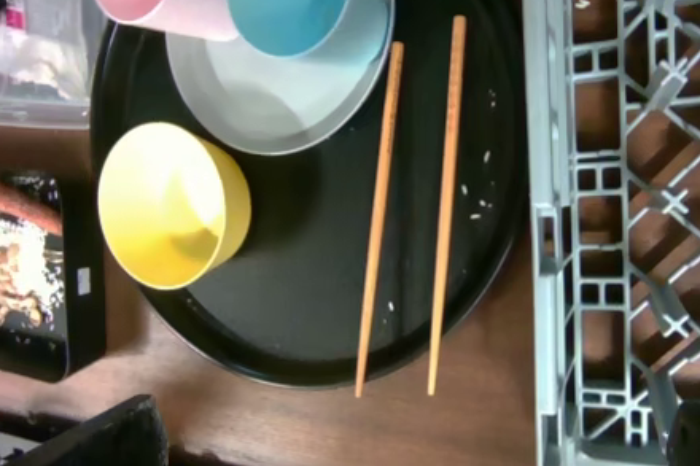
1. Would moving the gripper 70 cm in its pointing direction leave it still before the yellow bowl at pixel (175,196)? Yes or no?
no
2. how much left or right till im lined up with the yellow bowl
Report lengths in centimeters. A rough figure will do.
left: 19 cm
